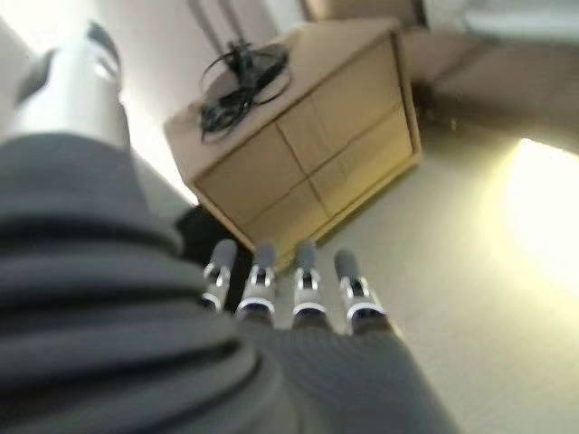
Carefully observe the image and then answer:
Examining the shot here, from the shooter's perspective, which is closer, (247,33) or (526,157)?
(526,157)

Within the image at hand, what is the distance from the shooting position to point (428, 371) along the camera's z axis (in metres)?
0.42

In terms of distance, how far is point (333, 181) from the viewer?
0.59 metres

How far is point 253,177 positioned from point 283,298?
0.30 metres

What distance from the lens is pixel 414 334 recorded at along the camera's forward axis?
45.4 centimetres

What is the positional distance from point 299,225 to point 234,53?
403 mm

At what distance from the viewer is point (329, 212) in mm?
628

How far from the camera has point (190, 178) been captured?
464 mm

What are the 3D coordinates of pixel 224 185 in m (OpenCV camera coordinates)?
(-0.074, -0.062, 0.489)

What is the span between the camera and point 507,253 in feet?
1.42

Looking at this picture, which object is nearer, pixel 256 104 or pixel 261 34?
pixel 256 104

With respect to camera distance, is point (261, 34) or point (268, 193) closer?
point (268, 193)

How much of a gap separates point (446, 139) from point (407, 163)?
0.09 metres

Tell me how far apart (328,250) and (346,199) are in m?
0.13

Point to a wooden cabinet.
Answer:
[308,146]

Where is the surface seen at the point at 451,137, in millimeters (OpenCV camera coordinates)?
(411, -181, 593)

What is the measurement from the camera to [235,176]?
0.49 metres

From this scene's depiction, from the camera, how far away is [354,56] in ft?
1.51
